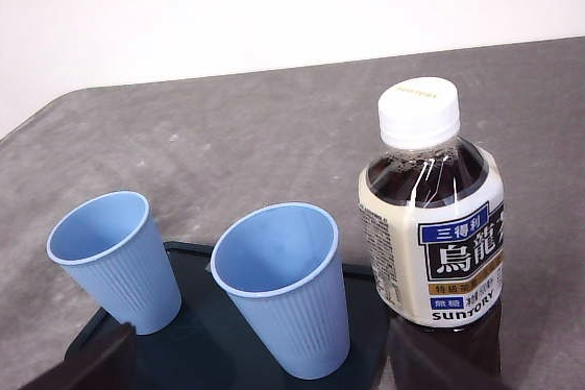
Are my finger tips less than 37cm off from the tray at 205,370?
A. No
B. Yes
B
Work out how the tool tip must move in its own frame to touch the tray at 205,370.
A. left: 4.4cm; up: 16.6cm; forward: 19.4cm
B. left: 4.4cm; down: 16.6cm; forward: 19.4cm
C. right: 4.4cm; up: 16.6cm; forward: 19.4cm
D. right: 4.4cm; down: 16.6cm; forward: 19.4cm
B
